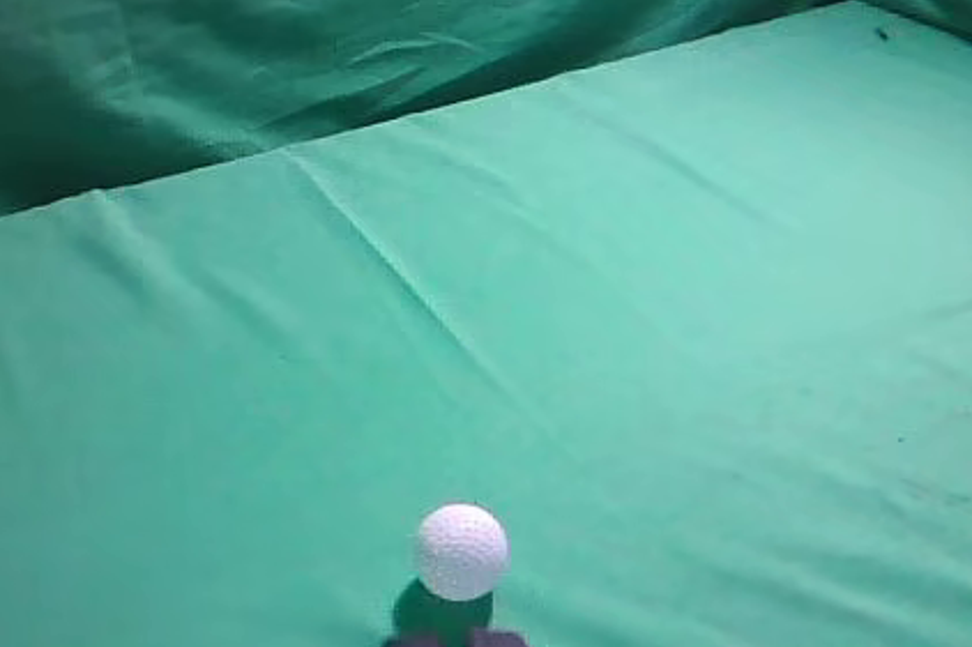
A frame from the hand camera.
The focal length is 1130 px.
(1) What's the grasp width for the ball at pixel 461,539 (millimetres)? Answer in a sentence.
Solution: To fit around the ball at pixel 461,539, the fingers should spread 37 millimetres.
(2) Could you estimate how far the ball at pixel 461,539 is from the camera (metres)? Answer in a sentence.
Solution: Measured from the camera, the ball at pixel 461,539 is 0.462 metres away.
